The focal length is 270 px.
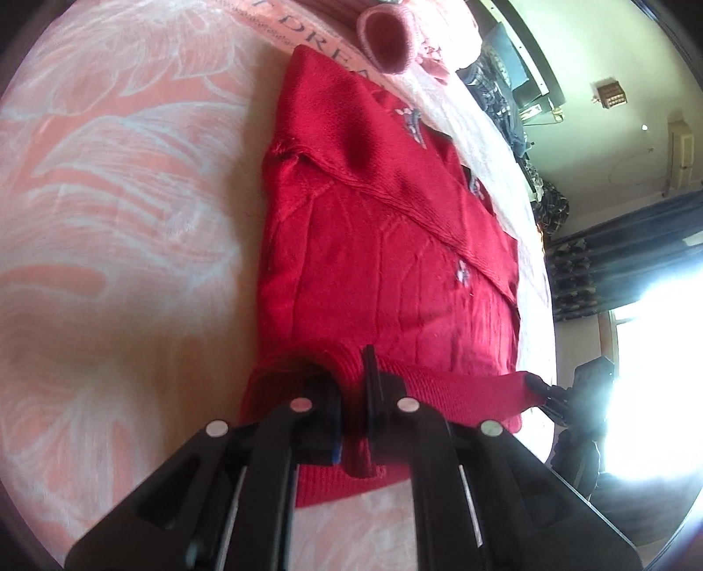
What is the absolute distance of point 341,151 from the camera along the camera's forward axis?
0.186 m

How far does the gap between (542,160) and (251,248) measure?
2500mm

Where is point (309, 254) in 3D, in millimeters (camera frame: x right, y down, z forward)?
(-25, -19, 149)

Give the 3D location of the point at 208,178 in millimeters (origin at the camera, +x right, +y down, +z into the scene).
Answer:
(-78, -59, 121)

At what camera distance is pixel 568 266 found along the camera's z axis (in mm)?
2122

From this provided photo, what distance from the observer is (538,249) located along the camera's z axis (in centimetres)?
83.2

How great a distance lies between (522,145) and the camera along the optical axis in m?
1.190

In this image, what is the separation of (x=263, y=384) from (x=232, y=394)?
0.019m

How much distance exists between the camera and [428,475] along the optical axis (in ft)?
0.165

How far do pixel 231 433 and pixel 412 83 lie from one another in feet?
1.744

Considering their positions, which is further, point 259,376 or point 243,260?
point 243,260

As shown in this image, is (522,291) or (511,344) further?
(522,291)

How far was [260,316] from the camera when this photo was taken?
0.125 m

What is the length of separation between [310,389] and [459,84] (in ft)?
3.800

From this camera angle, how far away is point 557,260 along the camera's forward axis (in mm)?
2246

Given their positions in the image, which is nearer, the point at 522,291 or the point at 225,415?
the point at 225,415

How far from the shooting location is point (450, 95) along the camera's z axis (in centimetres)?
55.5

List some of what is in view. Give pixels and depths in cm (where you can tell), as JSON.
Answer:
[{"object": "pink cuff", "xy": [386, 44]}, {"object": "bright window", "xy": [637, 329]}, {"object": "small red knit sweater", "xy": [386, 246], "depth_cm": 19.9}]
